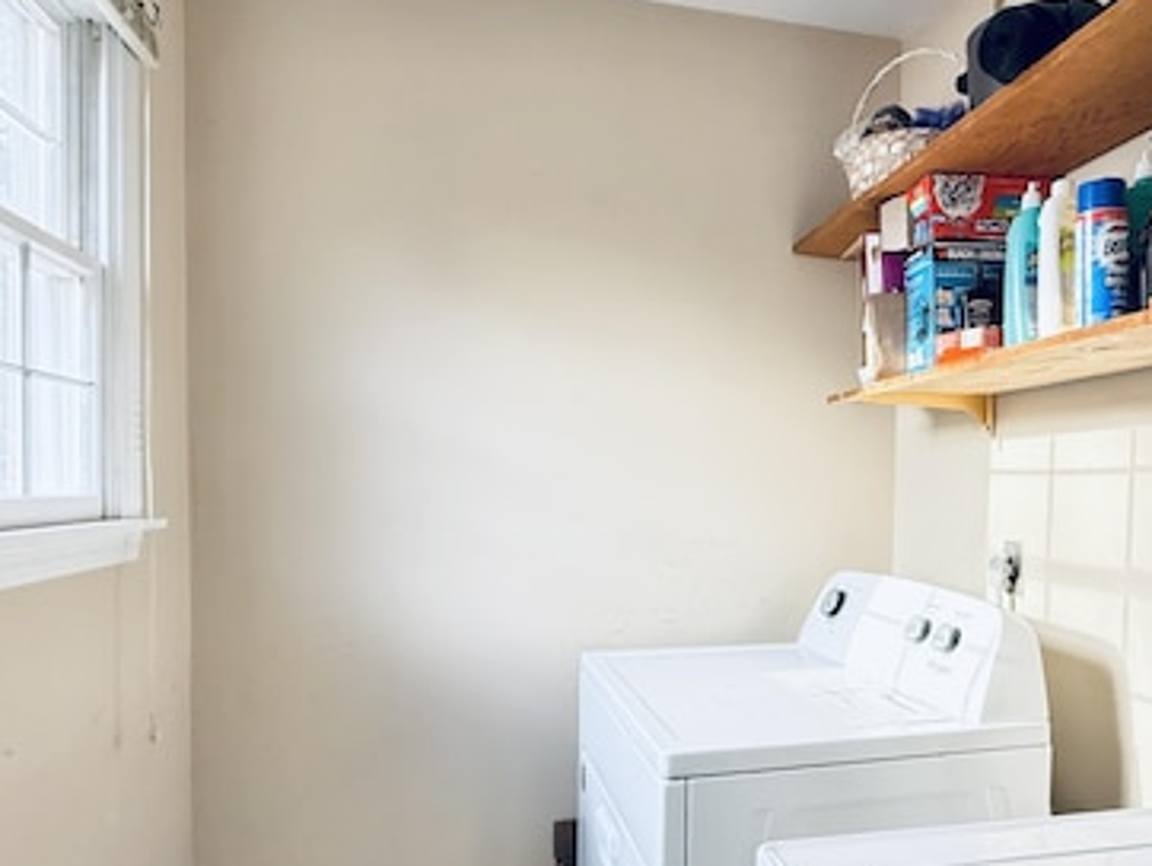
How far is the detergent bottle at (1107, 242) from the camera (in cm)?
115.9
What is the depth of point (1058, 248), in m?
1.266
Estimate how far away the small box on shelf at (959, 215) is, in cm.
157.9
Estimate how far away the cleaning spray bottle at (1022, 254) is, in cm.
135.5
